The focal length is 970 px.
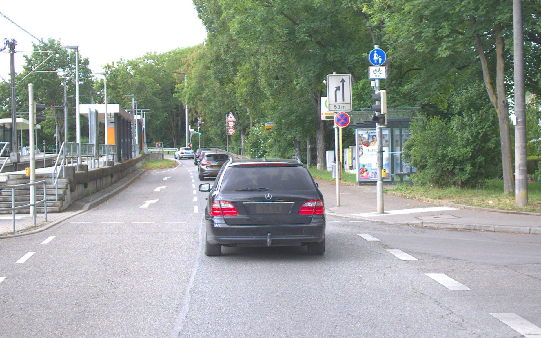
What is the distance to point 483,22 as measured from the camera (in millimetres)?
26018

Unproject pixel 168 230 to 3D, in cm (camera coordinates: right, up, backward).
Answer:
(-199, -129, -1921)

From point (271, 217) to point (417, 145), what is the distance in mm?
19077

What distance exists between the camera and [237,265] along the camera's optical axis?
43.6 ft

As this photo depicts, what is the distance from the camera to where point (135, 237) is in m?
17.7

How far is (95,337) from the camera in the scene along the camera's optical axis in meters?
7.94

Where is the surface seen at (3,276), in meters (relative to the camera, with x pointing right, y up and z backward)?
(-3.31, -1.37, -12.03)

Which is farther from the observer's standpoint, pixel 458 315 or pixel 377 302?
pixel 377 302

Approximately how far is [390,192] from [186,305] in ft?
74.1

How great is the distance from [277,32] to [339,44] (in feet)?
9.19

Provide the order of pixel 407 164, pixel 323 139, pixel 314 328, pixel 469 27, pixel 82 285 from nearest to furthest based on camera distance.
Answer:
pixel 314 328 < pixel 82 285 < pixel 469 27 < pixel 407 164 < pixel 323 139

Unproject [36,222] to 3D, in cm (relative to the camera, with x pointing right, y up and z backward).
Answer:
(-495, -121, -2058)

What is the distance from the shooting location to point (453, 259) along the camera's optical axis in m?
14.2

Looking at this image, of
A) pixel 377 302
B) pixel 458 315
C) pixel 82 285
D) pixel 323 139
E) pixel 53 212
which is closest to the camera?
pixel 458 315

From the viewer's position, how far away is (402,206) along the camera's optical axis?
25.5m

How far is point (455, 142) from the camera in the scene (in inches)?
1174

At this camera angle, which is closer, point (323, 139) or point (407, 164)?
point (407, 164)

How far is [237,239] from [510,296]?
158 inches

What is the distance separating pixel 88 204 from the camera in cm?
2741

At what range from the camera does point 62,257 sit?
46.4 feet

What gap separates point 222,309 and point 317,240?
395 centimetres

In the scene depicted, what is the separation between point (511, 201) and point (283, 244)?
12.9 meters

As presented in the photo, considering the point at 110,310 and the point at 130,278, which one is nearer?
the point at 110,310
